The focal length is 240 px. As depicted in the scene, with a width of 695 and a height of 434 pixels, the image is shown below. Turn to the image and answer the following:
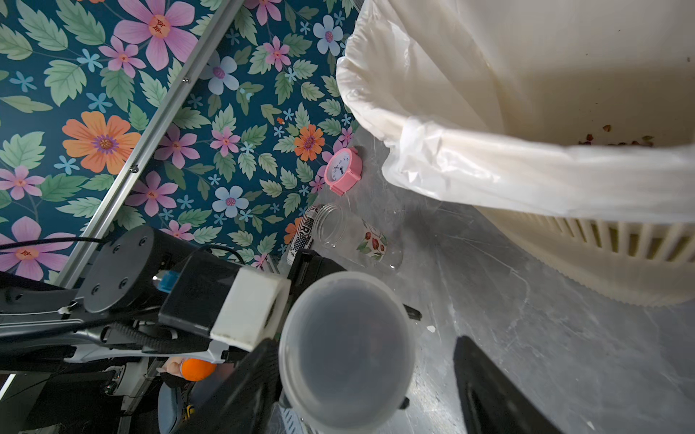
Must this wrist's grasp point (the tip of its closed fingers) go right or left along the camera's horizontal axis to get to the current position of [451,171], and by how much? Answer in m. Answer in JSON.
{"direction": "right", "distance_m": 0.037}

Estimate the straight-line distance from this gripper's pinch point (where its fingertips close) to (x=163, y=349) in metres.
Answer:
0.16

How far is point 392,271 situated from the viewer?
45.2 centimetres

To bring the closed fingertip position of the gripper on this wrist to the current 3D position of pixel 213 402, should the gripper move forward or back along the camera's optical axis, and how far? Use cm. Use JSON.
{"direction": "back", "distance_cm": 2.7}

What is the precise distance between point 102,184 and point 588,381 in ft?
2.76

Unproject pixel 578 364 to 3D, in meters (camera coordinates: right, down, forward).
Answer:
(0.228, 0.150, 0.253)

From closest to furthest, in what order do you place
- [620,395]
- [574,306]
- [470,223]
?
[620,395] → [574,306] → [470,223]

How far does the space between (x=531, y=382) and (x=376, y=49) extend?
1.165 ft

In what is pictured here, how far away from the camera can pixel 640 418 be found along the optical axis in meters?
0.21

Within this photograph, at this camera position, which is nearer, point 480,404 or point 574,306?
point 480,404

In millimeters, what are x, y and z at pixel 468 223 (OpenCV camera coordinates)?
(177, 18, 392)

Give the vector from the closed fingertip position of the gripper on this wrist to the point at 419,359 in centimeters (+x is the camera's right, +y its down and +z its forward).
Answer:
(8.9, 15.3, 26.3)

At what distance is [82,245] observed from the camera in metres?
0.51

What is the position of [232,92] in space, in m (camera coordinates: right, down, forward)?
(-0.310, -0.271, 0.593)

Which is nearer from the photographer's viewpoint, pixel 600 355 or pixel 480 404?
pixel 480 404

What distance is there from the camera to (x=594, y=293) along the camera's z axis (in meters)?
0.27

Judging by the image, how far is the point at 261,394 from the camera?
0.09 meters

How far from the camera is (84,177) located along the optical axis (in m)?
0.49

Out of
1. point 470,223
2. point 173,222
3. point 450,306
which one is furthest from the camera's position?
point 173,222

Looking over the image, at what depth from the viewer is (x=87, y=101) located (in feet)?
1.52

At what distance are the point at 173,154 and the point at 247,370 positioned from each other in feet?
2.14

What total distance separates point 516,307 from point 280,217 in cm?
64.9

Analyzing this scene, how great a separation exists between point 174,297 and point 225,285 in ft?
0.08

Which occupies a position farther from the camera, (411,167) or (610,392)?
(610,392)

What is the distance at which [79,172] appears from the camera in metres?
0.48

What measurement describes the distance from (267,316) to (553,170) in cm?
12.6

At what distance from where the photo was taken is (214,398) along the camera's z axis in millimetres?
69
